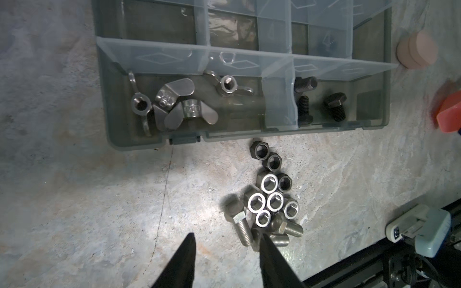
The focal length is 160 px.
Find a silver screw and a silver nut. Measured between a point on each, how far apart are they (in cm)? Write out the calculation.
Silver screw: at (234, 214), depth: about 17.5 cm
Silver nut: at (266, 179), depth: about 20.2 cm
Difference in the image plane: about 5.1 cm
Depth difference = 20.2 - 17.5 = 2.7 cm
Straight-line distance = sqrt(difference in the image plane^2 + depth difference^2) = sqrt(5.1^2 + 2.7^2) = 5.8 cm
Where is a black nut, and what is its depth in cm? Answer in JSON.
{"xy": [260, 147], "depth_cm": 20.1}
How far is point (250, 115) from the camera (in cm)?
19.3
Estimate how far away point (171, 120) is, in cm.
15.5
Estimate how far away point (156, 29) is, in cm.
16.0
